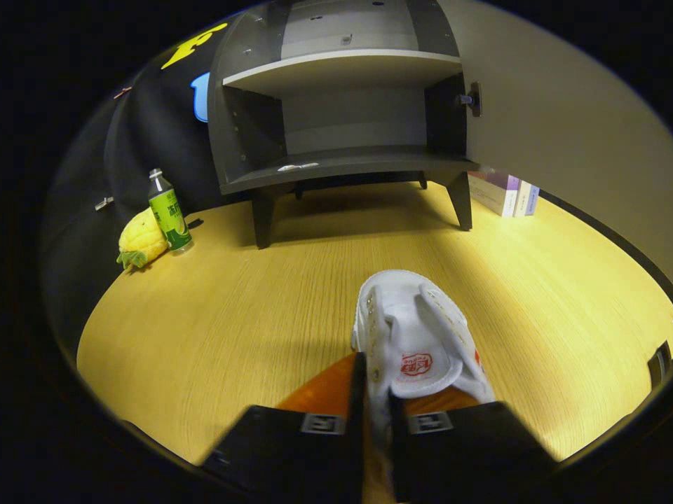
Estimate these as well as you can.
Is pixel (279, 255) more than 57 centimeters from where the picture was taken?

No.

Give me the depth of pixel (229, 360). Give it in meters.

0.191 meters.

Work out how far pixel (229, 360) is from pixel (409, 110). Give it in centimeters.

69.4 centimeters.

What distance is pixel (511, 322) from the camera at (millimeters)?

172 millimeters.

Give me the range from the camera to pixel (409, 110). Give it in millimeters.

465 millimeters.

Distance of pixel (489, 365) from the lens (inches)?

5.5 inches.

